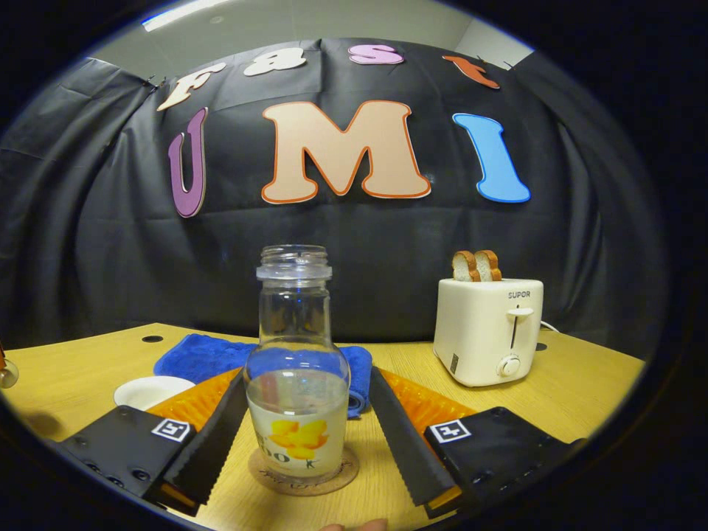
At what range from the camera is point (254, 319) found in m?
0.509

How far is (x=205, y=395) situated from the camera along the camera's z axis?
0.088m

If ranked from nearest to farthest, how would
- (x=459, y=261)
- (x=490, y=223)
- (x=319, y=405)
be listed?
(x=319, y=405), (x=459, y=261), (x=490, y=223)

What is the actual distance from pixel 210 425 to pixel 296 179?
1.645 ft

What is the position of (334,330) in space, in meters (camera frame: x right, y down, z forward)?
(-0.041, 0.168, 0.513)

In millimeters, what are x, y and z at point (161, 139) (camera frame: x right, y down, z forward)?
(-619, -499, 478)

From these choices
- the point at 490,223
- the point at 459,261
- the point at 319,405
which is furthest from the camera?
the point at 490,223

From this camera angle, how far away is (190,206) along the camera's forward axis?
1.542 feet

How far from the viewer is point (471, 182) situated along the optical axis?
18.15 inches

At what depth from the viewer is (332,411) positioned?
104mm

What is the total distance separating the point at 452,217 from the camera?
46.7 centimetres

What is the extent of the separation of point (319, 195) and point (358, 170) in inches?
4.09

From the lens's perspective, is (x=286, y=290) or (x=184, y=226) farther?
(x=184, y=226)

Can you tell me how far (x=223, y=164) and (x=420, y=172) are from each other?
475 millimetres

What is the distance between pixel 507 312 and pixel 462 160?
40.9 cm

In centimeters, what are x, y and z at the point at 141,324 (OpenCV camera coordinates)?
(-64.1, 20.8, 48.1)

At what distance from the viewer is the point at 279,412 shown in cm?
9.4

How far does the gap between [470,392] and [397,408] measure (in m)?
0.252

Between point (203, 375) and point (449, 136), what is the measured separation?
0.731 meters

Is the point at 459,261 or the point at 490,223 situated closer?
the point at 459,261

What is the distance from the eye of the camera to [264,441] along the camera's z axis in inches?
3.77

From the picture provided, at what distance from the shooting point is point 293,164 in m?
0.466

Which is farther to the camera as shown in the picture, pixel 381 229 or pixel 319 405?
pixel 381 229
